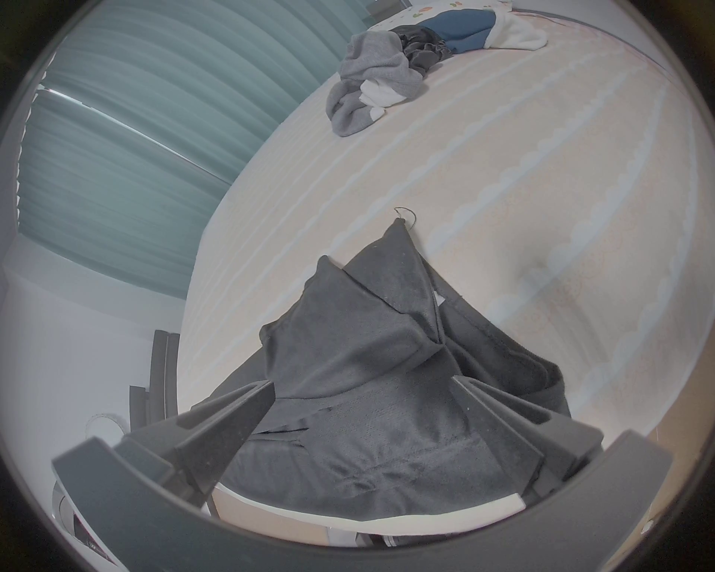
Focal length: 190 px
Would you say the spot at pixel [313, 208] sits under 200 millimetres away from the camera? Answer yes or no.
no
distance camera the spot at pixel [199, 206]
1251 millimetres
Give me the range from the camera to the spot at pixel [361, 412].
136 millimetres
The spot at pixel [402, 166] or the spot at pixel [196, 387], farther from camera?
the spot at pixel [196, 387]
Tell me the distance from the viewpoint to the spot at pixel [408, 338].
131 millimetres
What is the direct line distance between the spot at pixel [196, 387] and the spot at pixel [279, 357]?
489 millimetres
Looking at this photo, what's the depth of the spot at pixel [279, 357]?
209 millimetres
